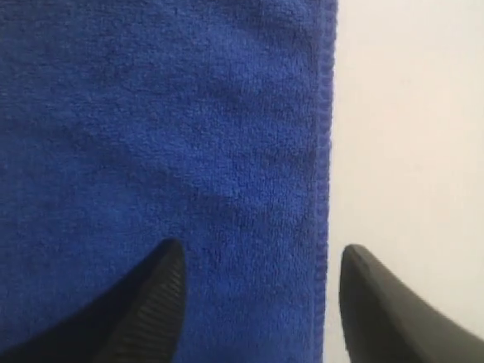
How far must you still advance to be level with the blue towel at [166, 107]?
4.4 cm.
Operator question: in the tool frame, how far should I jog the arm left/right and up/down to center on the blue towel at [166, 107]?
Left 3.4 cm, up 4.1 cm.
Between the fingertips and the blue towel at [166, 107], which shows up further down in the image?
The fingertips.
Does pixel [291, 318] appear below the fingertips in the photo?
Yes.
